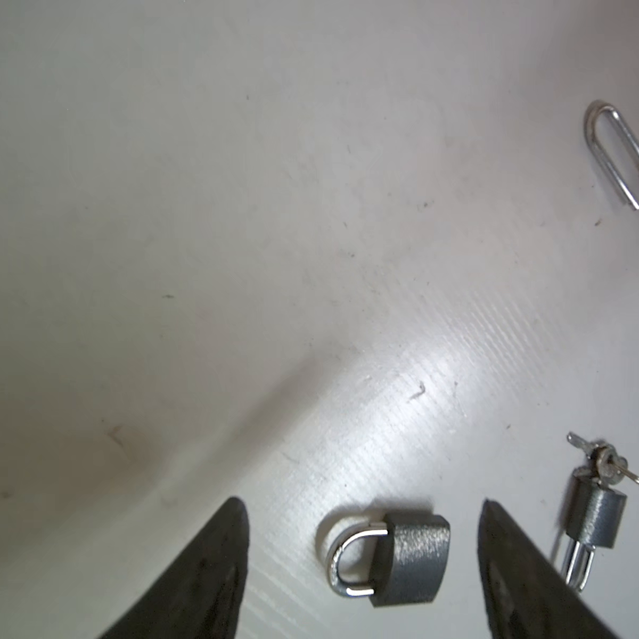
- Say someone nudges the shackle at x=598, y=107 straight toward the middle of the picture. Would it slide right or left?
[A] right [B] left
- B
- On a slide of this picture viewed from its printed side, which way from the black padlock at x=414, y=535 is the shackle, left or right?
[A] right [B] left
- A
